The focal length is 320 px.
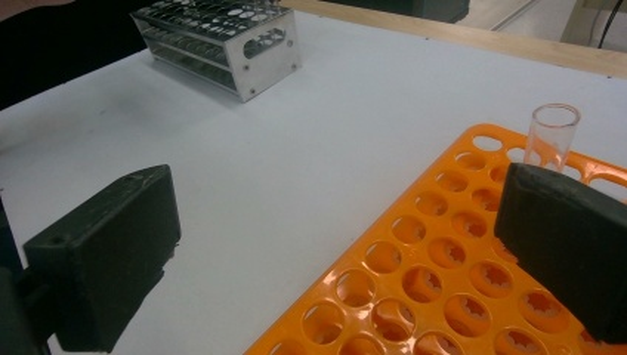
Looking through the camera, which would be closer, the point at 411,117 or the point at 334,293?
the point at 334,293

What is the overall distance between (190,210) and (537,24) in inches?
93.26

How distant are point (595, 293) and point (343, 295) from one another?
10.8 centimetres

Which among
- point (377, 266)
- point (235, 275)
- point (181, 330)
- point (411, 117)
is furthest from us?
point (411, 117)

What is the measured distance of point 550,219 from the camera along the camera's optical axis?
0.07 meters

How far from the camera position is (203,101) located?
1.309 ft

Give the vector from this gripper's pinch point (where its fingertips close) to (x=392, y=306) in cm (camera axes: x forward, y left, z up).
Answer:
(3.6, -2.8, -5.3)

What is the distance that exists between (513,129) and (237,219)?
10.01 inches

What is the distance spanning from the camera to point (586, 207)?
0.06 meters

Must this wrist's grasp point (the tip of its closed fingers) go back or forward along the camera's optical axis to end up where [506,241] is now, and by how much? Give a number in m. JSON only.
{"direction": "back", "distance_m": 0.029}

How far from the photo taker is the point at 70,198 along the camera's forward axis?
12.13 inches

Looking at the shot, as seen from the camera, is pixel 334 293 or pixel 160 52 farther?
pixel 160 52

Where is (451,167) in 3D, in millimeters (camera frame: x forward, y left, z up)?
(199, -86, 6)

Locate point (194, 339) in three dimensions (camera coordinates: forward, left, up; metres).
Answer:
(0.198, 0.074, -0.101)

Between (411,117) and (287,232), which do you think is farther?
(411,117)

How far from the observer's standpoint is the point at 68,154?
0.36m

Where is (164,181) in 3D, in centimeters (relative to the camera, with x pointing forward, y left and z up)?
(7.9, 3.6, -0.1)

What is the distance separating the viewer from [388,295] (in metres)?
0.15

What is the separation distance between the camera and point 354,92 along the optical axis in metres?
0.36

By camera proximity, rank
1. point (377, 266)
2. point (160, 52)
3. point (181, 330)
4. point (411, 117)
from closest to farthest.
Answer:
point (377, 266) < point (181, 330) < point (411, 117) < point (160, 52)

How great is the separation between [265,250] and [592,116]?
30.6cm

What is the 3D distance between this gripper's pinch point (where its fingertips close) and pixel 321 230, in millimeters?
134

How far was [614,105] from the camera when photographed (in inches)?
11.31

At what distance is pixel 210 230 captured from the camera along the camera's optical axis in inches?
10.10

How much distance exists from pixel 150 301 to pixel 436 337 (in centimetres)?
18.7

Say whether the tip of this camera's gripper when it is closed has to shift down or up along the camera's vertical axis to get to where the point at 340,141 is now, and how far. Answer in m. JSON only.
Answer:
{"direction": "up", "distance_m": 0.041}

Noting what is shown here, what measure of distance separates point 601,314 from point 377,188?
0.656 feet
